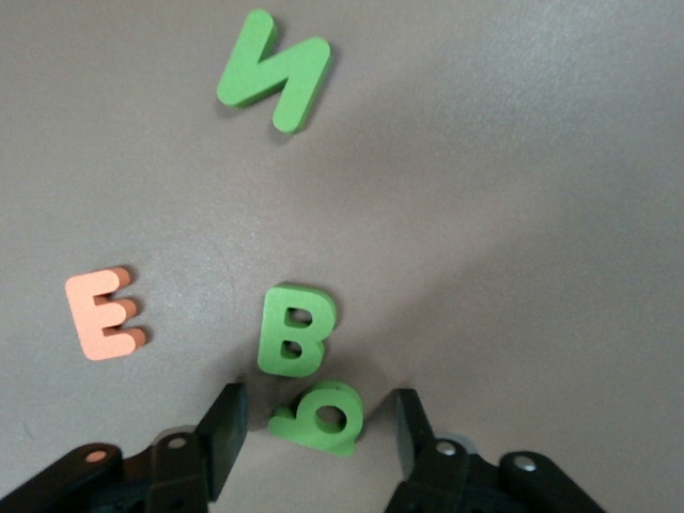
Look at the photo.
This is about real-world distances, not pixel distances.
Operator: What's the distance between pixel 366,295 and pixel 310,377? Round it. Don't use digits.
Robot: Four centimetres
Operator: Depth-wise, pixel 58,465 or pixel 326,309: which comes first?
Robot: Pixel 58,465
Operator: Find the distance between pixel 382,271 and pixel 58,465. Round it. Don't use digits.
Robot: Eleven centimetres
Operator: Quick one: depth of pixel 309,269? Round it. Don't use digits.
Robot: Fifteen centimetres
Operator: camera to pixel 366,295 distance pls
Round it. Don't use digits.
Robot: Fifteen centimetres
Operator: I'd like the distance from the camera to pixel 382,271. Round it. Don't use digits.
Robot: Fifteen centimetres
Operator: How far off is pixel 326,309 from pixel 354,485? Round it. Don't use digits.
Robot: Seven centimetres
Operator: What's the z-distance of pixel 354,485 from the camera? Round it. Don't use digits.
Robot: Sixteen centimetres
